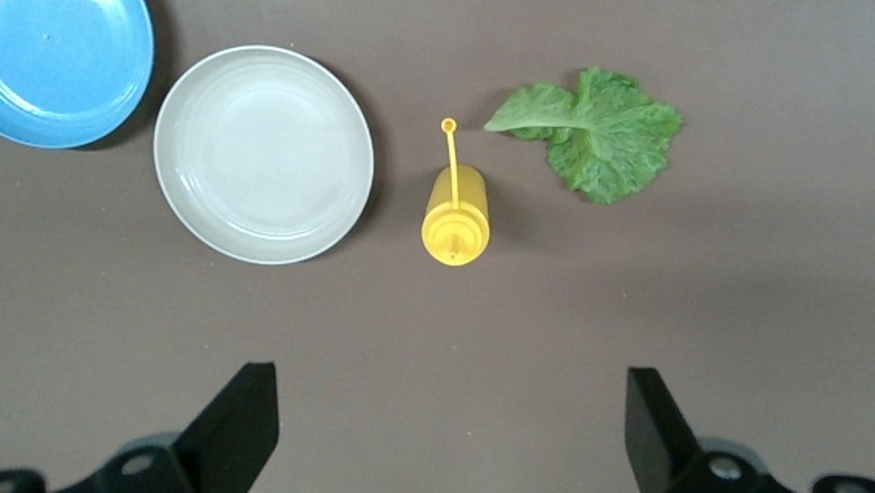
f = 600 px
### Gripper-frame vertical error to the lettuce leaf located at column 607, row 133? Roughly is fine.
Up by 4cm

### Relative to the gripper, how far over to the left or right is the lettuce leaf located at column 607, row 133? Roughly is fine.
Right by 11cm

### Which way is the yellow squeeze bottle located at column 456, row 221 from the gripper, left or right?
Left

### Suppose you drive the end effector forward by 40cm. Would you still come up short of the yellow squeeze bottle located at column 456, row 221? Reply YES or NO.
NO

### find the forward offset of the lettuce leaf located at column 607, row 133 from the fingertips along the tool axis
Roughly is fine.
37cm

